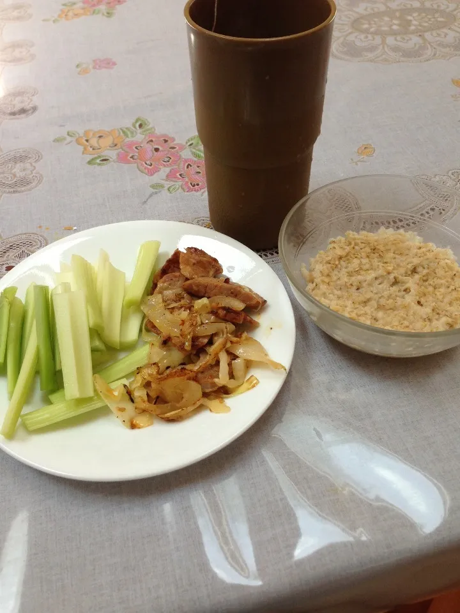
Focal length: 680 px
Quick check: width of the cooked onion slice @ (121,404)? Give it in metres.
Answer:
0.015 m
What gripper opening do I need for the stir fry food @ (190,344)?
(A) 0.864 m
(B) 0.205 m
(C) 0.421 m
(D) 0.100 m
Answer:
(D) 0.100 m
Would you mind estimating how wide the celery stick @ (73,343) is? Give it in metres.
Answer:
0.020 m
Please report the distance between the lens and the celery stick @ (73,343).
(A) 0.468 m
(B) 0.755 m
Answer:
(A) 0.468 m
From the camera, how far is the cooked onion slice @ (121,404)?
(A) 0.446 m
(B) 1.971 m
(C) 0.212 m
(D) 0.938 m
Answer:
(A) 0.446 m
